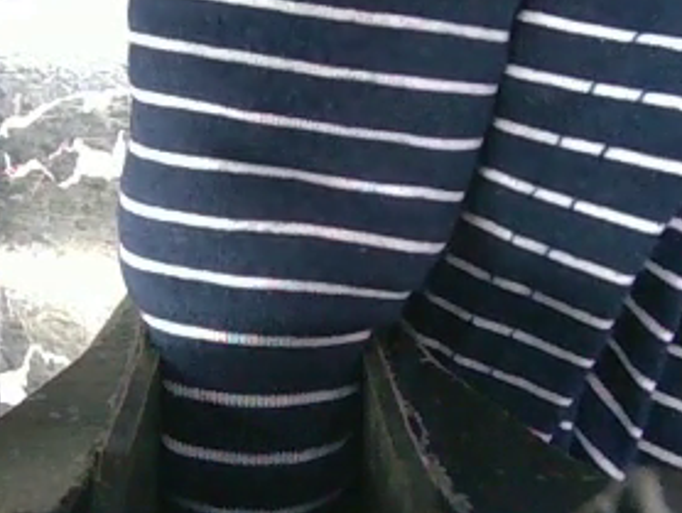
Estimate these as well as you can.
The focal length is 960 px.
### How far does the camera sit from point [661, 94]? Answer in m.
About 0.100 meters.

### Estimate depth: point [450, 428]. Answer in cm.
Looks like 9.0 centimeters.

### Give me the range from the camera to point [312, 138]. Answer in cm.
About 10.4 centimeters.

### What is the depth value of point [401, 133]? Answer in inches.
Roughly 4.1 inches from the viewpoint.

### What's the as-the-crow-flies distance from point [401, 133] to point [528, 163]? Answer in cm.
Best guess: 1.5 centimeters.

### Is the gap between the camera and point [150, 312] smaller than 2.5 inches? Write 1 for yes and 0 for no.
0

